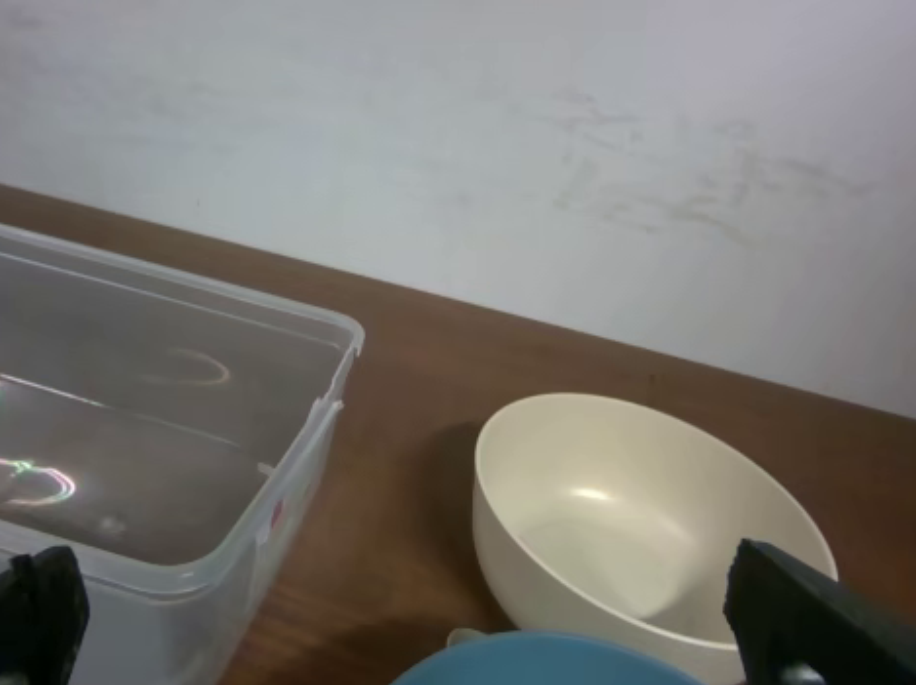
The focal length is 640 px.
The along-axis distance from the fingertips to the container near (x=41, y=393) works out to 27.3 cm.
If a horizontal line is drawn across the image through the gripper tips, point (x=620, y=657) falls below it.
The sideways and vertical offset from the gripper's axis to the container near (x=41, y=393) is 22.0 cm left and 11.7 cm down.
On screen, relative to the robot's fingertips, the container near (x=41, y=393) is higher.
